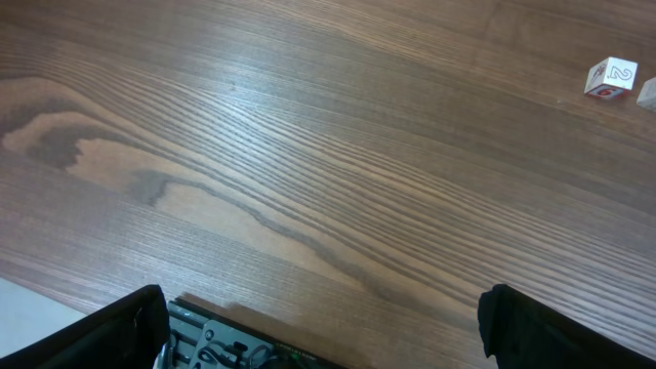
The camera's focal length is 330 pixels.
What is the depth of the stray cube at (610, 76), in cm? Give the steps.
Actual size ≈ 4.2 cm
Edge pixels: (605, 98), (616, 58)
Size in pixels = √((616 − 605)² + (98 − 58)²) = 41 px
Distance from the camera = focal length × actual size ÷ size in pixels = 330 × 4.2 ÷ 41 = 33.8 cm
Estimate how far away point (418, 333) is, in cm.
35.9
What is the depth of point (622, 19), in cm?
37.9
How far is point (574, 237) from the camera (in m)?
0.358
